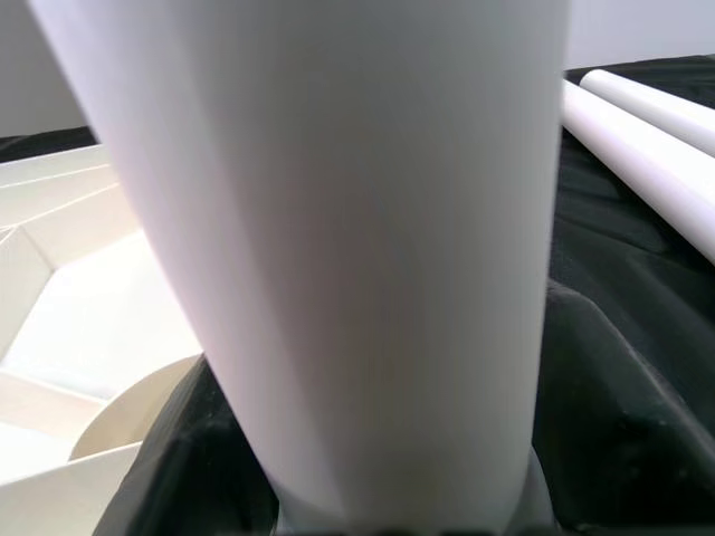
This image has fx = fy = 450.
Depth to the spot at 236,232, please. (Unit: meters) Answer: Looking through the camera, the spot at 236,232 is about 0.050 meters away.
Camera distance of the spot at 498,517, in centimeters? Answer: The spot at 498,517 has a depth from the camera of 6.4 centimeters.
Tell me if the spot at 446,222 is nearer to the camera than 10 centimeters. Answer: Yes.
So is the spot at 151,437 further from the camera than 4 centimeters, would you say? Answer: Yes.
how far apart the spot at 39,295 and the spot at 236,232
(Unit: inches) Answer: As the crow flies, the spot at 39,295 to the spot at 236,232 is 12.0 inches.
